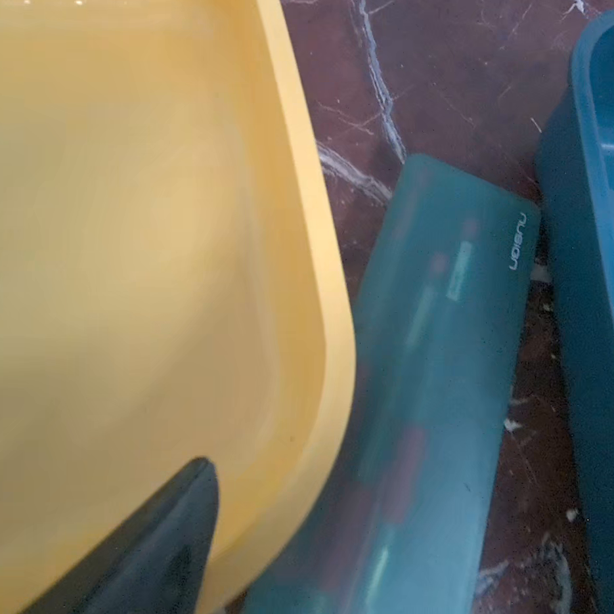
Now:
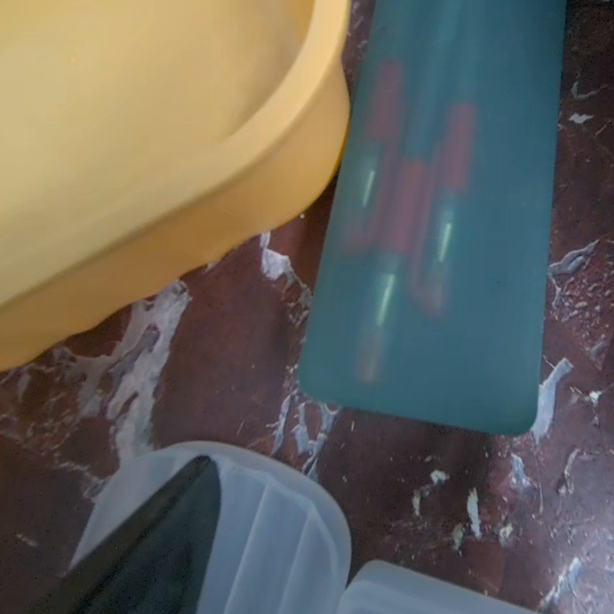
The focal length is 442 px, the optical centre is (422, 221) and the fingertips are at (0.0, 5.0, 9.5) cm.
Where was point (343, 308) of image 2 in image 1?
out of view
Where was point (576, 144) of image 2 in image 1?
[504, 453]
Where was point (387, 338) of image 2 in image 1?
out of view
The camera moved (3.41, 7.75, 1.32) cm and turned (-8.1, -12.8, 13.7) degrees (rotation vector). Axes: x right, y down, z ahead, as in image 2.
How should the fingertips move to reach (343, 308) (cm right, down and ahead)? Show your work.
Same point in image 1: out of view, so can't triangulate
Depth by eye ≈ 13.1 cm
Right of the camera ≈ -2.3 cm
Down from the camera ≈ 2.4 cm
Offset = (right, down, depth) - fingertips = (-2.3, 2.4, 13.1) - (0.0, 5.0, 9.5) = (-2.3, -2.6, 3.6) cm
Between the fingers? no
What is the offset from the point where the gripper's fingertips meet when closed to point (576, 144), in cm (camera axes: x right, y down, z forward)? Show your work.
Same point in image 1: (504, 453)
Lens distortion: small, but non-square pixels can throw off triangulation
Depth by eye ≈ 16.9 cm
Right of the camera ≈ 5.9 cm
Down from the camera ≈ -2.7 cm
Offset = (right, down, depth) - fingertips = (5.9, -2.7, 16.9) - (0.0, 5.0, 9.5) = (5.9, -7.7, 7.4) cm
Between the fingers? no
